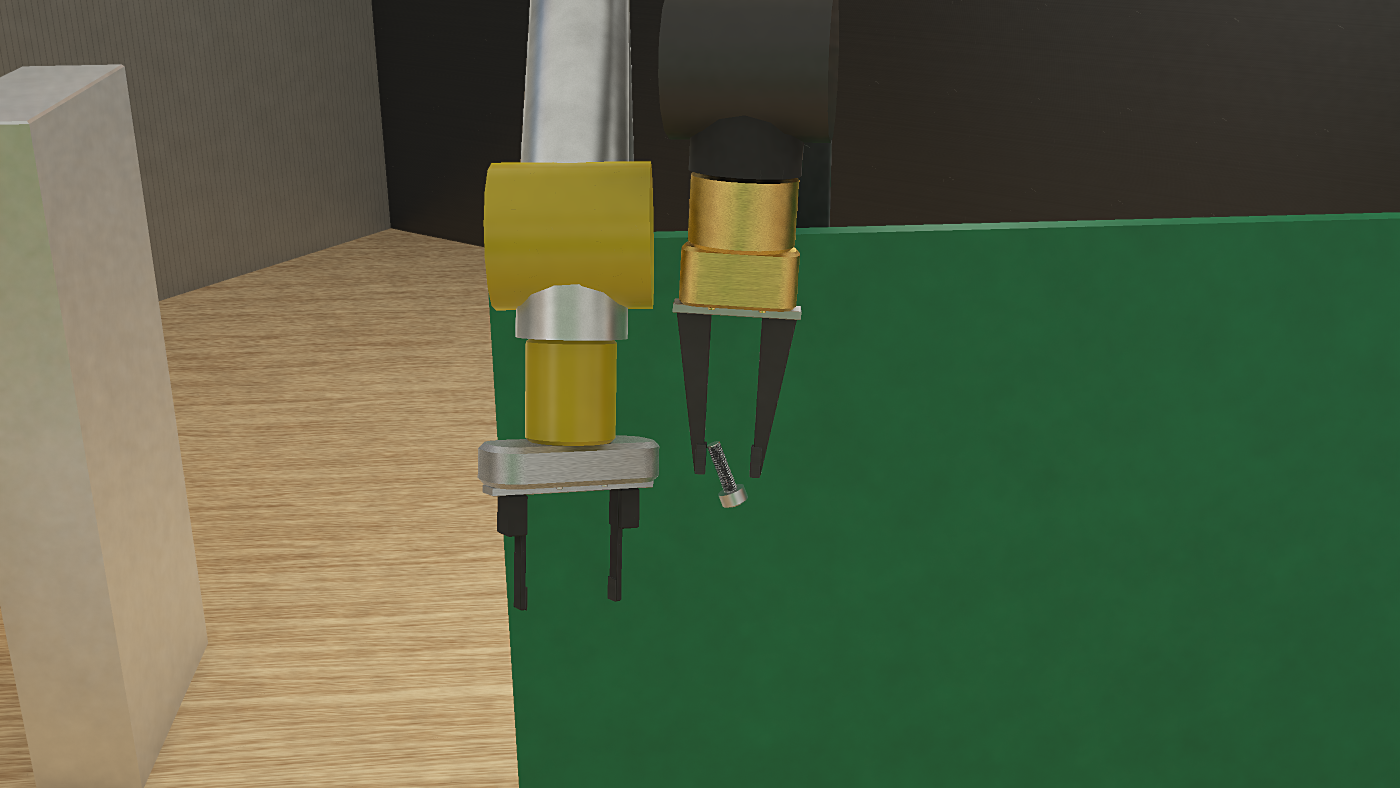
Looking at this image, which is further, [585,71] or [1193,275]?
[1193,275]

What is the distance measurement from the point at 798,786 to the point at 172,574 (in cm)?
186.1

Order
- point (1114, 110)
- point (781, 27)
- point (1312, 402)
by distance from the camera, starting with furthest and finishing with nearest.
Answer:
point (1114, 110) → point (1312, 402) → point (781, 27)

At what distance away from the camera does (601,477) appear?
3.455 ft

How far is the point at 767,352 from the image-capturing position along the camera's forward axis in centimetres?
104.4

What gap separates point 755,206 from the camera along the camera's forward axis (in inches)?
38.90

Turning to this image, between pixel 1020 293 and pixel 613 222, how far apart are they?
48.1cm

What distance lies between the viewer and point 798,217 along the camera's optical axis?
140.6 cm

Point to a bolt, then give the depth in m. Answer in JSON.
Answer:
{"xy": [731, 489], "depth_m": 1.069}

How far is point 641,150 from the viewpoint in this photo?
17.887ft

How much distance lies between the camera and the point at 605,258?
101.3 centimetres

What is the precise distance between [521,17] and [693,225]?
477.6 cm

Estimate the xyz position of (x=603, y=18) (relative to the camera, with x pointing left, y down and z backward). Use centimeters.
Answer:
(7.2, -28.2, -115.4)

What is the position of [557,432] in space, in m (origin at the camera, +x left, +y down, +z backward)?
(0.096, 0.026, -1.038)

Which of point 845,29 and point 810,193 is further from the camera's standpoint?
point 845,29

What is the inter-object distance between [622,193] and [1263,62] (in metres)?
3.600

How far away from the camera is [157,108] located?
5.272 m

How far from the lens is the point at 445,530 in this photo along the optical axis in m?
3.743
